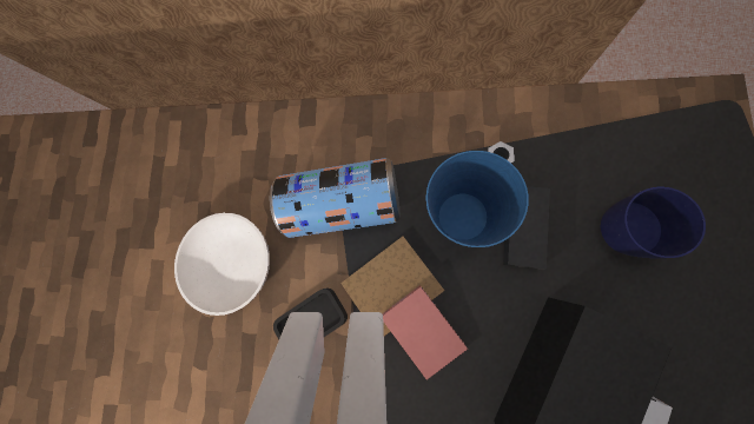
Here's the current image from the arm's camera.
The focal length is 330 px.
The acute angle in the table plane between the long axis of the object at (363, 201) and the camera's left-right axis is 7 deg.
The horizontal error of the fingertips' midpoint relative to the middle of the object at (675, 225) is 23 centimeters.
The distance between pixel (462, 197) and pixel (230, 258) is 27 centimeters.
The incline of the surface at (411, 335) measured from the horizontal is 9 deg.
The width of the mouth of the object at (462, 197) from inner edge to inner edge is 7 centimeters.
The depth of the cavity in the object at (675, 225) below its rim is 5 centimeters.
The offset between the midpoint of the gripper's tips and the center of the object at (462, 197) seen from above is 9 centimeters.
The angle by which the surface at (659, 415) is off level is 0 deg.
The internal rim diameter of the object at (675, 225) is 6 centimeters.
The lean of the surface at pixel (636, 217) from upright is 90 deg.
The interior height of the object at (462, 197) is 10 centimeters.
